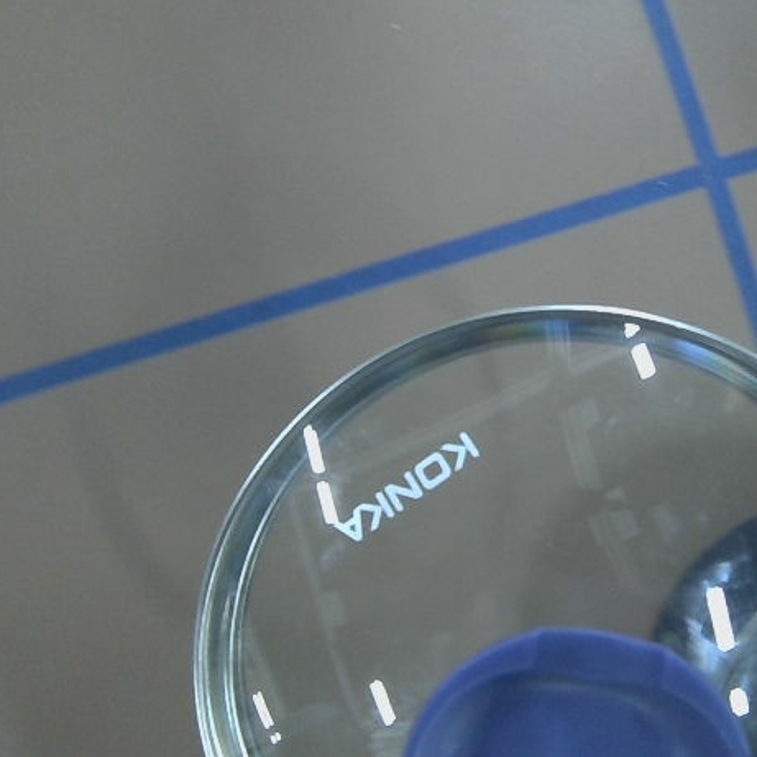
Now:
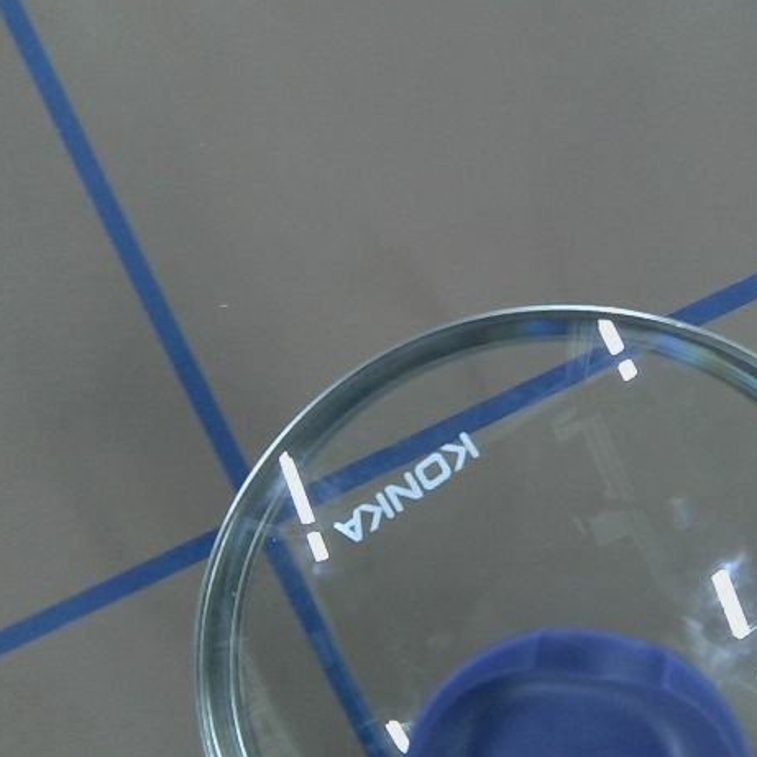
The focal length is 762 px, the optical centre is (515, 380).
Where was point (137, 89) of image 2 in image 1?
out of view
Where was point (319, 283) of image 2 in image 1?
out of view
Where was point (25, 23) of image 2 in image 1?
out of view
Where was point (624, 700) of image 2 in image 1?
moved
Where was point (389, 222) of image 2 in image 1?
out of view
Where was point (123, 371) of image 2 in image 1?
out of view
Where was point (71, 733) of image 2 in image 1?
out of view
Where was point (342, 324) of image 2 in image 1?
out of view
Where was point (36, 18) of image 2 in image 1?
out of view
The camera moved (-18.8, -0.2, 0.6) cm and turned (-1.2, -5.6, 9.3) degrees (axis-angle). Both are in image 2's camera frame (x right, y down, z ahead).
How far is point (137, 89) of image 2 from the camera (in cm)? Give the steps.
In image 1: out of view, so can't triangulate
Estimated depth ≈ 32.6 cm
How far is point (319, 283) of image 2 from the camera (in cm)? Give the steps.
In image 1: out of view, so can't triangulate
Estimated depth ≈ 32.8 cm
